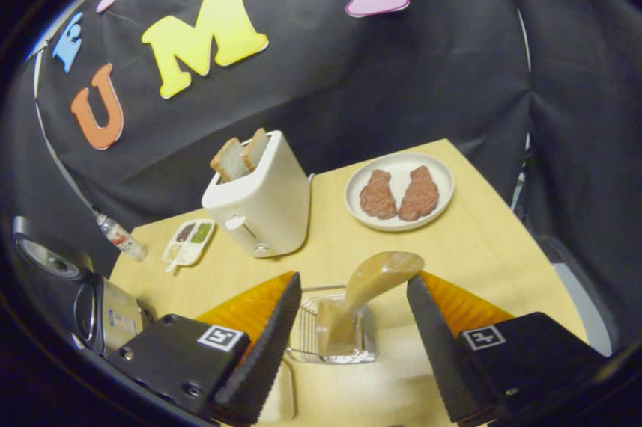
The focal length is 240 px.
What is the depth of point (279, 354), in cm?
7.8
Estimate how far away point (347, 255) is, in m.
0.36
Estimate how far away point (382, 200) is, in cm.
42.3
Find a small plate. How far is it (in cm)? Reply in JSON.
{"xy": [398, 163], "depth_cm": 49.4}
